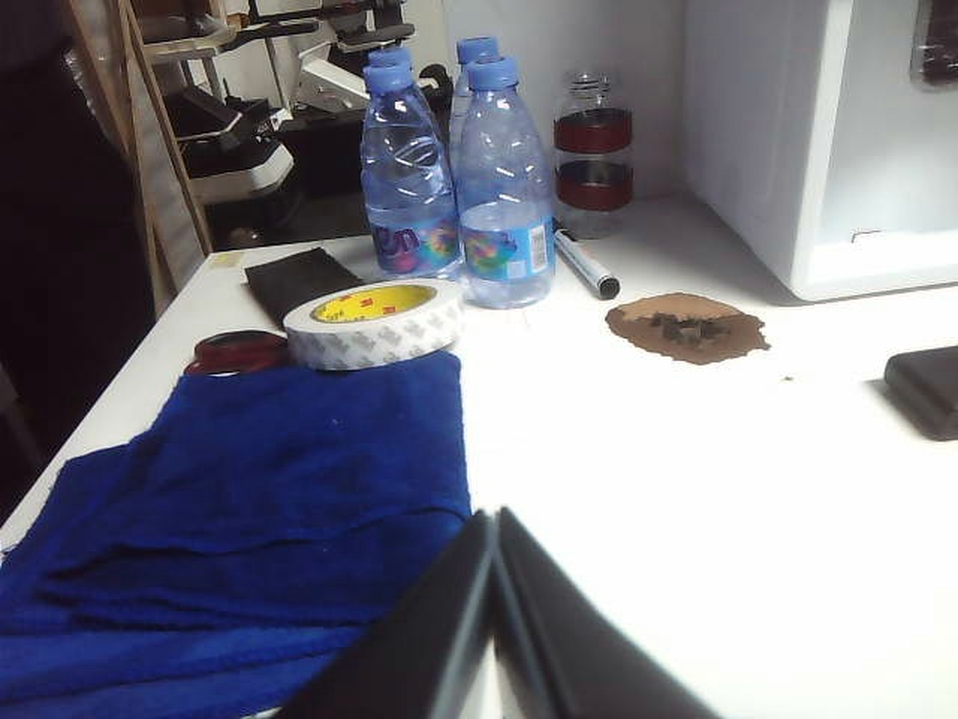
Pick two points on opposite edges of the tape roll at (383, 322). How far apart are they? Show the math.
Physical span ~ 11.1 cm
Edge pixels: (290, 343), (461, 306)
Span in the image = sqrt((461 - 290)**2 + (343 - 306)**2) = 175 px
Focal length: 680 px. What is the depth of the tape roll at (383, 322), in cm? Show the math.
Distance from the camera = focal length * physical span / span in the image = 680 * 11.1 / 175 = 43.1 cm
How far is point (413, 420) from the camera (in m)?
0.367
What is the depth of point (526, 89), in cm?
59.8
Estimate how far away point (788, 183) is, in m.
0.436
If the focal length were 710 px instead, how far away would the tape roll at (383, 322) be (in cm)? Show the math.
Distance from the camera = focal length * physical span / span in the image = 710 * 11.1 / 175 = 45.0 cm
